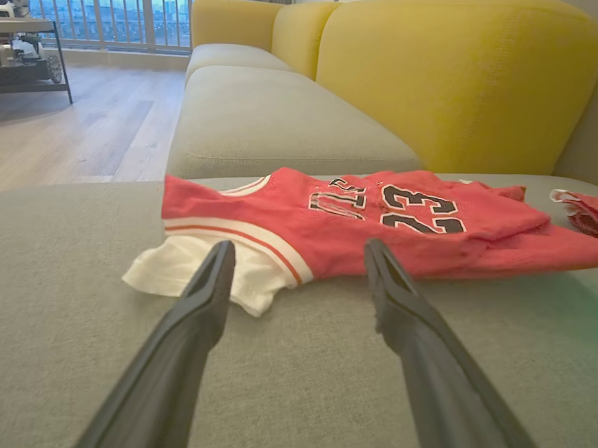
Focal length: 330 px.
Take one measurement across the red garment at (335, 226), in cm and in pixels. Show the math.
Real size: about 37.3 cm
Opposite edges: (164, 223), (578, 232)
Apparent size = sqrt((578 - 164)^2 + (232 - 223)^2) = 414 px
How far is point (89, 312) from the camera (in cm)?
23.3
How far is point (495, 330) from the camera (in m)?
0.254
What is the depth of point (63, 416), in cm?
17.5
